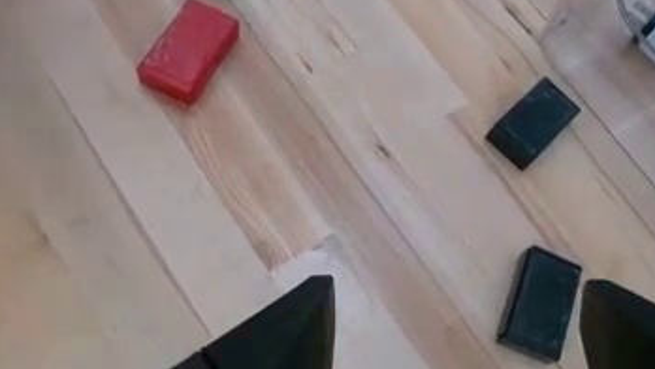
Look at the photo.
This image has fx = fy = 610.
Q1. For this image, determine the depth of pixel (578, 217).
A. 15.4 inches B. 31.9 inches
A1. A

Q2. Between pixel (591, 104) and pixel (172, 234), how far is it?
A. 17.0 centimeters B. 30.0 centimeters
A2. B

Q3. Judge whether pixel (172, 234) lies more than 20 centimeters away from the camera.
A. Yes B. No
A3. A

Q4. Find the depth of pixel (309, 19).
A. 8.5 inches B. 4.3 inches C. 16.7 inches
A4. C

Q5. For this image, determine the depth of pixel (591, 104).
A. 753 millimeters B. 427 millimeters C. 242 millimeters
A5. B

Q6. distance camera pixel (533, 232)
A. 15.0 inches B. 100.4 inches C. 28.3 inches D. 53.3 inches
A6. A

